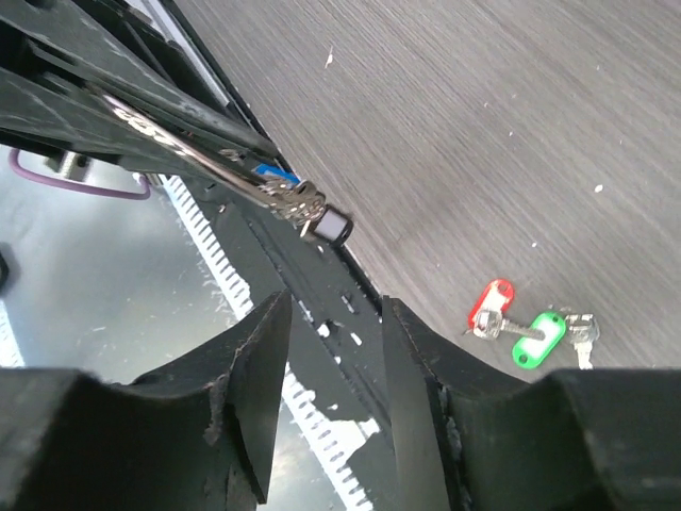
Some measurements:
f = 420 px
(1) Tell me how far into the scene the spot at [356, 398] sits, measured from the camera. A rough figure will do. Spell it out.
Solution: fifteen inches
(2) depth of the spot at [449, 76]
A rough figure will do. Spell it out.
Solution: fourteen inches
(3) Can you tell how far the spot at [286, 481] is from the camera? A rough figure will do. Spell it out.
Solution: fifteen inches
